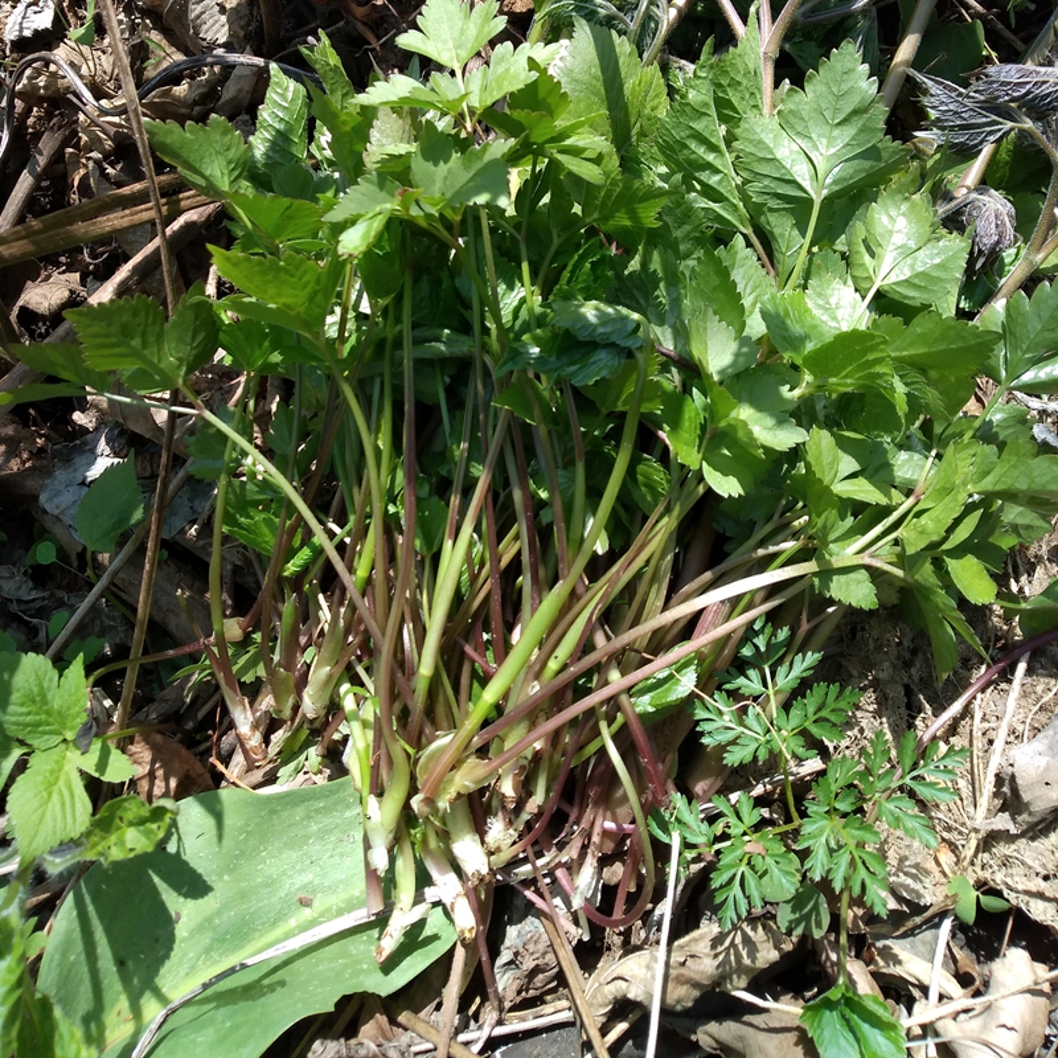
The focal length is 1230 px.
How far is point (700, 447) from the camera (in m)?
0.415
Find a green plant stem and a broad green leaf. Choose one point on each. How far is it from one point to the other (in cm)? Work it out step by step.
Green plant stem: pixel (544, 610), depth ≈ 42.3 cm
Broad green leaf: pixel (702, 148), depth ≈ 44.5 cm
Gap across the image ≈ 17.5 cm
Depth gap = 44.5 - 42.3 = 2.2 cm
Total distance = √(gap across the image² + depth gap²) = √(17.5² + 2.2²) = 17.6 cm
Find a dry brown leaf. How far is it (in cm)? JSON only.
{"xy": [691, 967], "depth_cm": 45.8}
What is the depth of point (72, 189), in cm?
54.5
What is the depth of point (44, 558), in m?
0.518
